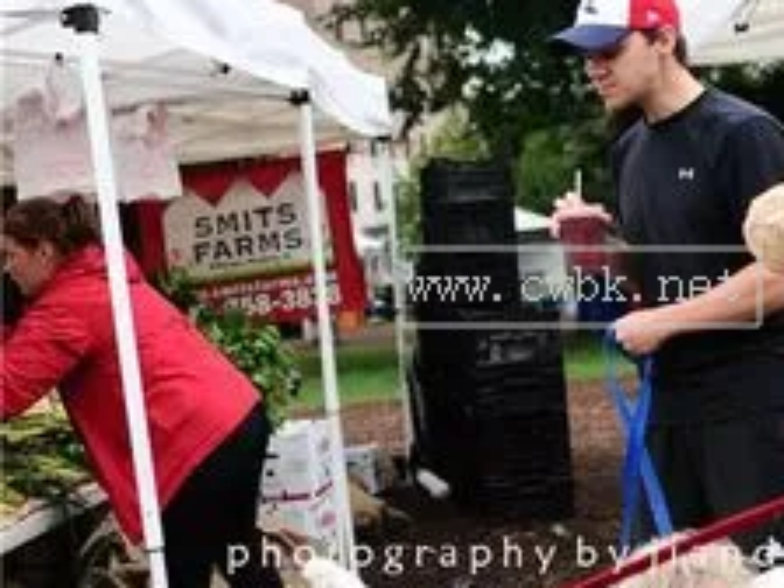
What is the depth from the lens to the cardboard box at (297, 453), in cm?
760.9
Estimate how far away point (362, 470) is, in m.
10.34
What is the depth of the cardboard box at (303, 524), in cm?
755.9
